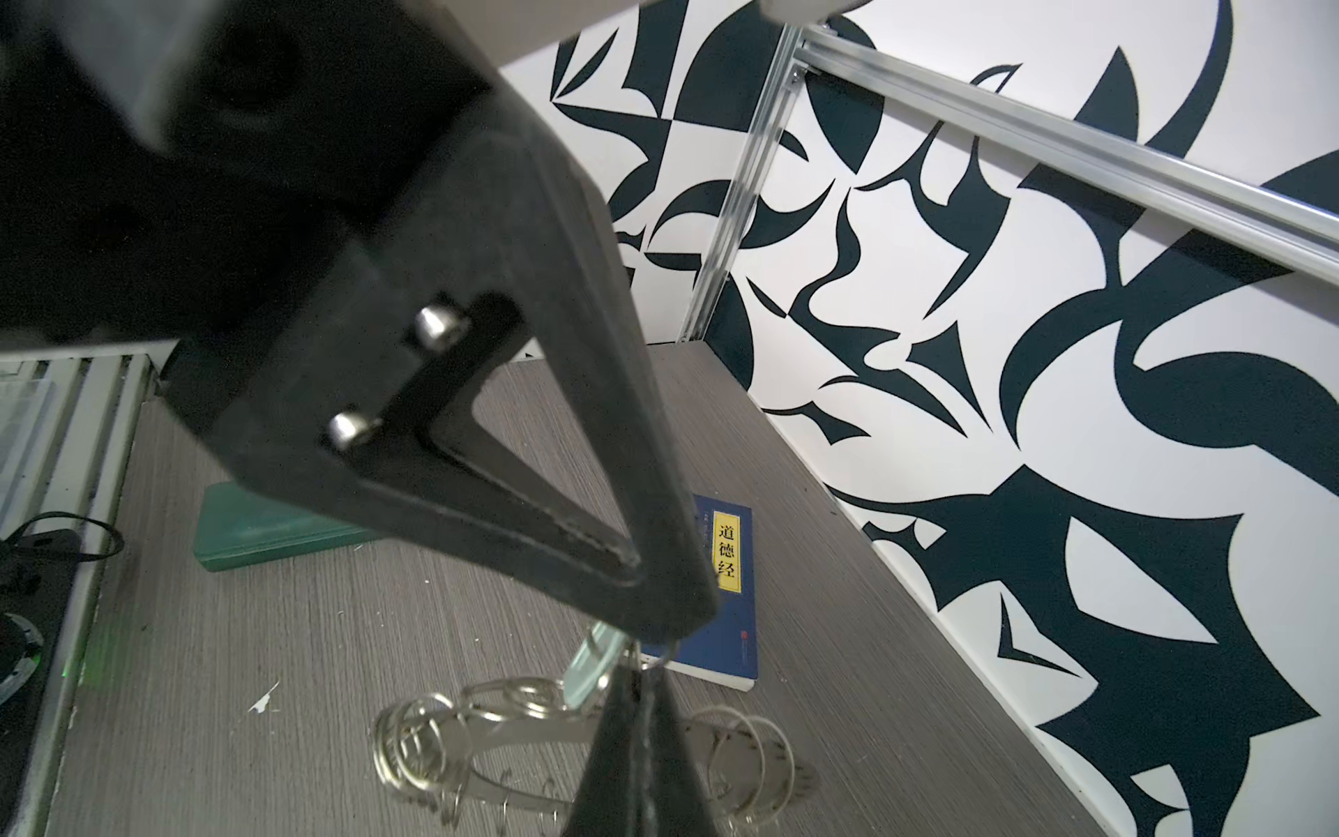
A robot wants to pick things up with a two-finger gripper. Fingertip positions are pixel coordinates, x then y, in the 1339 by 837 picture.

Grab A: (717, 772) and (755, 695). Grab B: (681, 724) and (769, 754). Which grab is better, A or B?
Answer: B

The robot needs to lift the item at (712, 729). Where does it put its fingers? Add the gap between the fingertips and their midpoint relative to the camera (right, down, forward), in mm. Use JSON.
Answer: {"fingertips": [[724, 756], [729, 700]], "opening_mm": 41, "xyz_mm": [73, 239, 392]}

